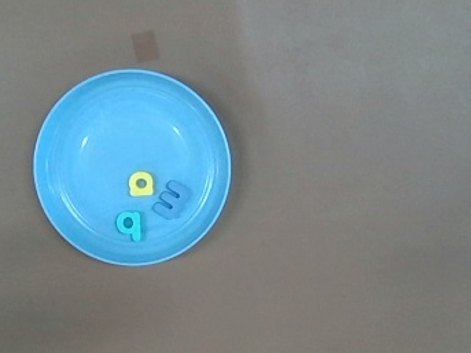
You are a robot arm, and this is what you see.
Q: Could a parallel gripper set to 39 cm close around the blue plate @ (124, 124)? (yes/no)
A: Yes.
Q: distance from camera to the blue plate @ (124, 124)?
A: 54.7 cm.
